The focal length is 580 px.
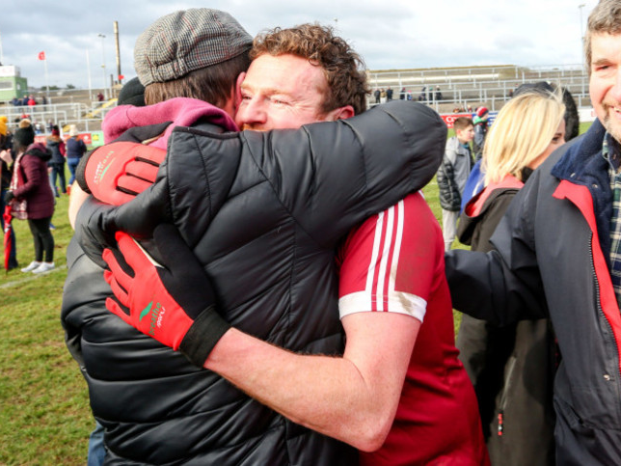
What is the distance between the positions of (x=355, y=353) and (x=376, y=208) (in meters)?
0.34

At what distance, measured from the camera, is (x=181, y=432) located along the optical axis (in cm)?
134

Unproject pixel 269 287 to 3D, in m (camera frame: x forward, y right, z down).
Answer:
(1.31, -0.09, 0.12)

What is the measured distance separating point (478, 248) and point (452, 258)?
0.88 meters

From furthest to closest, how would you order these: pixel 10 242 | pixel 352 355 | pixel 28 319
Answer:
pixel 10 242, pixel 28 319, pixel 352 355

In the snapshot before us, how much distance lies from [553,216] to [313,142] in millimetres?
967

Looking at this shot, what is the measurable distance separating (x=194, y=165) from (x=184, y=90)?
1.89 feet

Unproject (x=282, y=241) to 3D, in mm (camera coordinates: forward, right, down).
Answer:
(1294, -63, 19)

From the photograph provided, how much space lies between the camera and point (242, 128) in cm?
176

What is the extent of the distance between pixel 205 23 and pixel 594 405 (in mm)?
1628

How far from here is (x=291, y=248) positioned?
1.30 metres

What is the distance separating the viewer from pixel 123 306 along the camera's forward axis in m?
1.36

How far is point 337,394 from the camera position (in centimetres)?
121

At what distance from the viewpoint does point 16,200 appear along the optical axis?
27.8ft

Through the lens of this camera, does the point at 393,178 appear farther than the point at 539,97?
No

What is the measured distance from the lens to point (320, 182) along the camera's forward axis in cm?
129

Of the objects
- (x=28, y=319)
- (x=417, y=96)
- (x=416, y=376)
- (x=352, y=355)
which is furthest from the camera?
(x=417, y=96)

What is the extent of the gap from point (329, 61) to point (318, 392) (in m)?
0.92

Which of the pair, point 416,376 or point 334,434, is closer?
point 334,434

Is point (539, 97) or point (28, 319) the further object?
point (28, 319)

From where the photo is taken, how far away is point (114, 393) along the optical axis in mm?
1413

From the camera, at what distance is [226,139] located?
1288 mm

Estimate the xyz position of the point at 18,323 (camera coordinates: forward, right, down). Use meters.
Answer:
(6.90, -3.46, 1.08)
